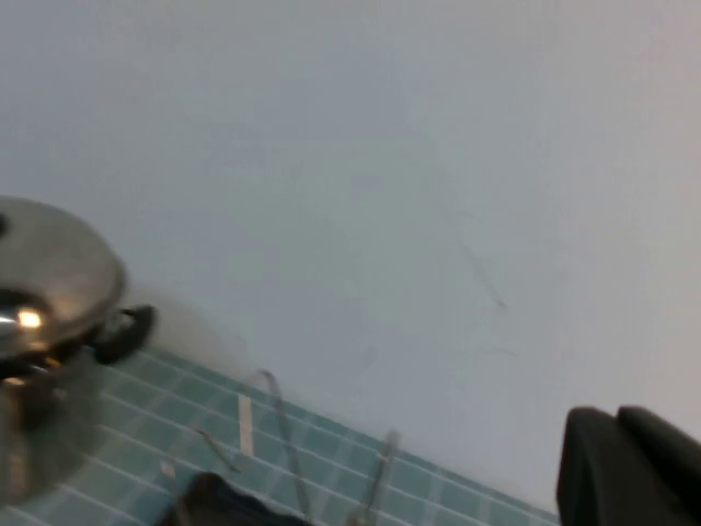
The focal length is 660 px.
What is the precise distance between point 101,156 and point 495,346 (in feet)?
1.471

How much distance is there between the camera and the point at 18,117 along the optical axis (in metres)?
0.714

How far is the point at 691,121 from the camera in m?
0.500

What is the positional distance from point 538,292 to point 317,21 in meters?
0.305

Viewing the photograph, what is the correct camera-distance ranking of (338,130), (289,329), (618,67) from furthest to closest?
1. (289,329)
2. (338,130)
3. (618,67)

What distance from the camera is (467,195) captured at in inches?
23.10

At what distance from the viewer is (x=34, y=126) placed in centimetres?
71.2

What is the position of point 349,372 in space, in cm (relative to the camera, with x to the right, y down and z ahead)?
(0.2, 10.1, 70.6)

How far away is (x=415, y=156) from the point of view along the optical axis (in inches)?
23.16

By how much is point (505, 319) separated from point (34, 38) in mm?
537

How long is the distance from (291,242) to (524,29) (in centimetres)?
29.1

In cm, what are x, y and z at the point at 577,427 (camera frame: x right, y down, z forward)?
(3.8, 2.5, 11.0)

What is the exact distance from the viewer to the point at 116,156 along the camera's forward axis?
694 millimetres

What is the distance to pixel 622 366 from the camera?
0.598 metres

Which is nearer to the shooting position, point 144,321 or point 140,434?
point 144,321

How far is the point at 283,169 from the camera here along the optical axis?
0.637 meters

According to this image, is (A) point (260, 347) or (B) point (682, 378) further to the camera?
(A) point (260, 347)
